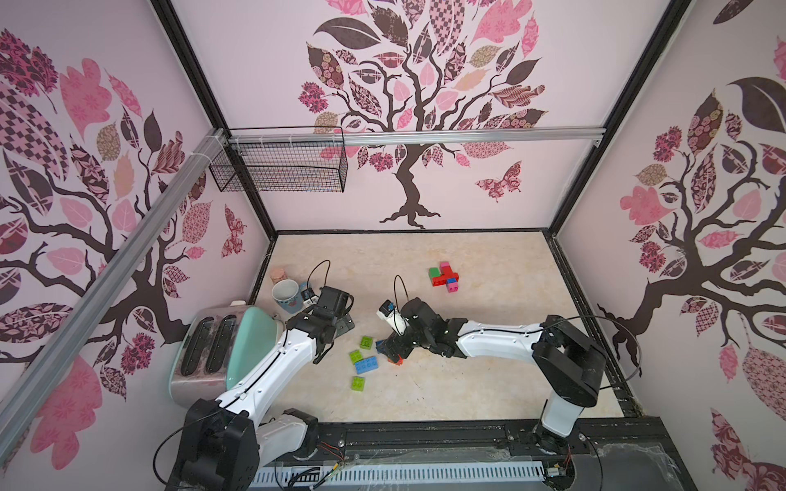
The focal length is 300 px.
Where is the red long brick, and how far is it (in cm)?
(437, 281), 105.6 cm
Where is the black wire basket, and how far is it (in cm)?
(242, 167), 100.0 cm
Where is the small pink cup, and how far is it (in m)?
(277, 275), 0.956 m
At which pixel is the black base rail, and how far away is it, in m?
(363, 441), 0.765 m
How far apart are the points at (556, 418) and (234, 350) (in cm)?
74.9
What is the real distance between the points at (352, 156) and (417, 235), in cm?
41.4
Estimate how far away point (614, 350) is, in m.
0.95
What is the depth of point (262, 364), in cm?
49.1
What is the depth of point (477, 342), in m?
0.59
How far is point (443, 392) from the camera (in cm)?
83.7
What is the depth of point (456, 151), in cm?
101.9
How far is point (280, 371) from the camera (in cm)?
48.9
